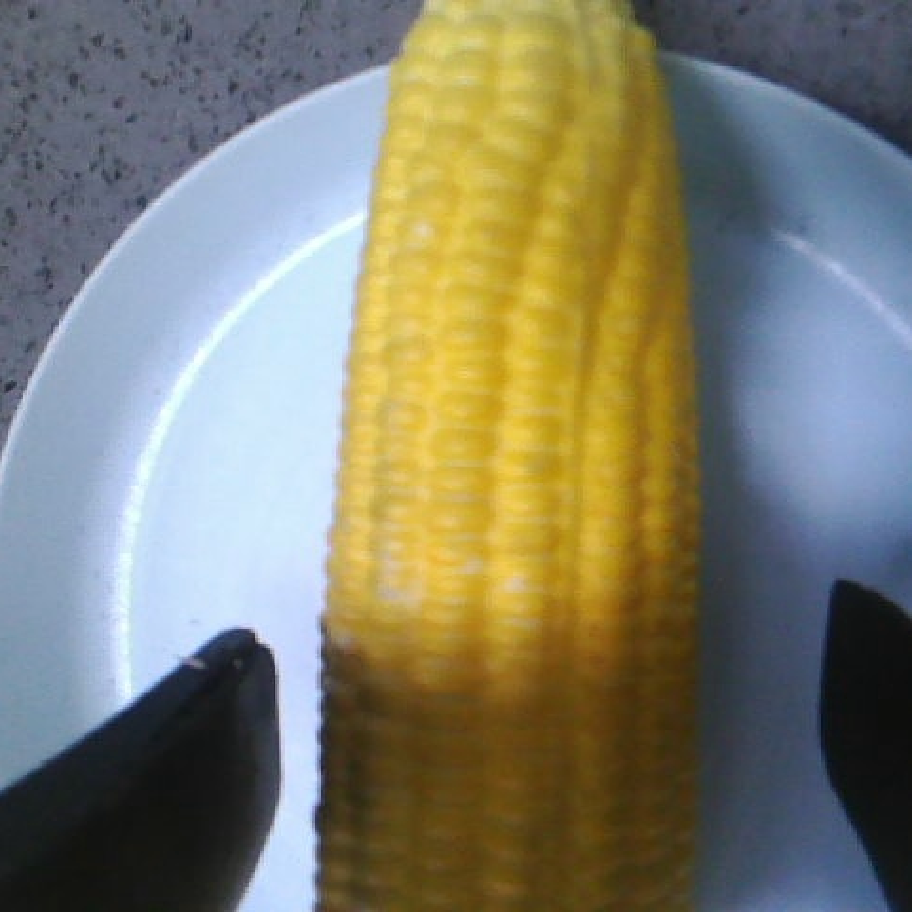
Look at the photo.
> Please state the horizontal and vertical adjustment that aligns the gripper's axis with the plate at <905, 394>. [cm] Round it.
right by 5, up by 3
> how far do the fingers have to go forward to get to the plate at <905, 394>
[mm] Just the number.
28
